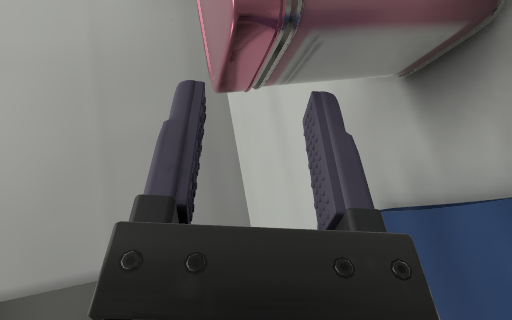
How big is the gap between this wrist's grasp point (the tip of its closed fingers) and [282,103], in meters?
0.27

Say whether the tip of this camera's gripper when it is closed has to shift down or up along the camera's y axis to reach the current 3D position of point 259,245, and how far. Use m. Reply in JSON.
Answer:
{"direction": "down", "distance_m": 0.042}

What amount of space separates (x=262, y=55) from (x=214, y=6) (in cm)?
3.0

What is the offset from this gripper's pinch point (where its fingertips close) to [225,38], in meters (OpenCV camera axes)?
(-0.012, -0.021, -0.011)

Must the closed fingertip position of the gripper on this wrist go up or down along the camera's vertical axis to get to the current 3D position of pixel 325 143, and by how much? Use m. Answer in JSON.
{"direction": "down", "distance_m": 0.018}

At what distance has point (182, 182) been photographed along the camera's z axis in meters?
0.09

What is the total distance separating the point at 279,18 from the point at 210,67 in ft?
0.21

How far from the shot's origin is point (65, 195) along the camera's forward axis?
0.83 metres

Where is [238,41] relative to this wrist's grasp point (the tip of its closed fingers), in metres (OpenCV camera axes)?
(-0.007, -0.019, -0.015)

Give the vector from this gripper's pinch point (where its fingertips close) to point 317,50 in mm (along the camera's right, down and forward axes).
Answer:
(26, -23, 5)

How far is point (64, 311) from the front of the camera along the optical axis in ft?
8.50

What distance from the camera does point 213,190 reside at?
0.92 metres

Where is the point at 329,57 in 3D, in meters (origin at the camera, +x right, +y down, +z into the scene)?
(0.033, -0.046, 0.143)

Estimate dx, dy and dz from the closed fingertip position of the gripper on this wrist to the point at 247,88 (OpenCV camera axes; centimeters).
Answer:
(-0.5, -1.2, 3.0)

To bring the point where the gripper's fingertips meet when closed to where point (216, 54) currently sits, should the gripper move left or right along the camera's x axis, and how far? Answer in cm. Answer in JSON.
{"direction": "left", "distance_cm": 1.8}

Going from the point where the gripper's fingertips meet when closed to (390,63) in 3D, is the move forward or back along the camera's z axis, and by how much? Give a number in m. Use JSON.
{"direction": "forward", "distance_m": 0.035}

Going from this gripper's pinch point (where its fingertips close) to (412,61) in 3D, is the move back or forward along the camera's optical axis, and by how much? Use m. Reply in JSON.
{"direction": "forward", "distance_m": 0.038}

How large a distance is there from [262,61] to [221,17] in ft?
0.08

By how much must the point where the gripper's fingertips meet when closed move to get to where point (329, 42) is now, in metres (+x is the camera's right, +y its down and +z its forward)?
(0.030, -0.024, 0.001)

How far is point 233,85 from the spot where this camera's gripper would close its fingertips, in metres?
0.03
